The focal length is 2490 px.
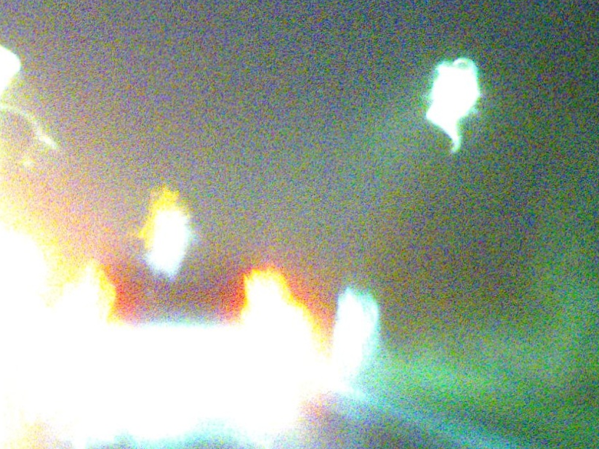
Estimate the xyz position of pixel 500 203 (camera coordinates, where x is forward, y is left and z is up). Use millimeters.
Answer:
(40438, -3265, 334)

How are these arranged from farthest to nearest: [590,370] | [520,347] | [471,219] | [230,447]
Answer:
[471,219] > [520,347] > [590,370] > [230,447]

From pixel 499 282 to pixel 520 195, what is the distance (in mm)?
4241

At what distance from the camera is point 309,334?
51.9 feet

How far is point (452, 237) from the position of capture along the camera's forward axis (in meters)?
42.9

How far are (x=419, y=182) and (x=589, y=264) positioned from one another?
1545cm

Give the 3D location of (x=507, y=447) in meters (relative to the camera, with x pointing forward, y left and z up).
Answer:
(19.00, -1.59, -1.70)

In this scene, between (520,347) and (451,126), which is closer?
(520,347)

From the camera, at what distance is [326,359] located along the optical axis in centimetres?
1587

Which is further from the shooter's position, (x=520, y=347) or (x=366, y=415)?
(x=520, y=347)

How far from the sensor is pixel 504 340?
117 ft

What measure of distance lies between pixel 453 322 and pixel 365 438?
2333 centimetres

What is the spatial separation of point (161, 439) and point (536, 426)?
7054 millimetres

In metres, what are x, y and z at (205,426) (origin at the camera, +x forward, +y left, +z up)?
(15.59, 0.59, -1.26)

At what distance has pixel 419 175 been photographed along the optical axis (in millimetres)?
46301

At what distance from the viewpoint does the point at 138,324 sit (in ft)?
51.3

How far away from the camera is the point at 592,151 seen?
31100 mm

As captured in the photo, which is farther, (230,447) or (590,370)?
(590,370)

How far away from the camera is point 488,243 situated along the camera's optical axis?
3678 cm

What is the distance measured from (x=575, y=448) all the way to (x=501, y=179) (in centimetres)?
2152

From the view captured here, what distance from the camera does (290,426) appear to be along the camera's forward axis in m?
15.7

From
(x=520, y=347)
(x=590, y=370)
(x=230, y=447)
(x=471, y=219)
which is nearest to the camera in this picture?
(x=230, y=447)

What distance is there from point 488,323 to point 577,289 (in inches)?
186
